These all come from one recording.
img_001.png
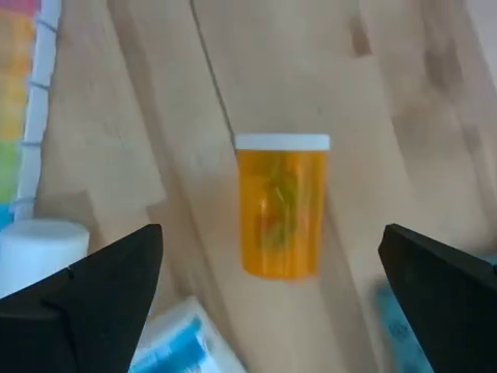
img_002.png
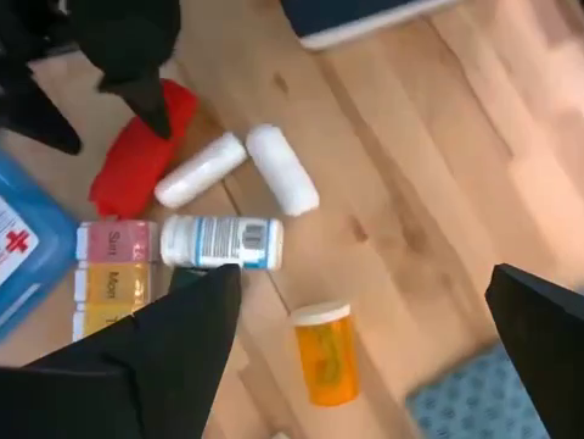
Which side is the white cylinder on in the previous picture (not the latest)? Left
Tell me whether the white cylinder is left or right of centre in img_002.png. Left
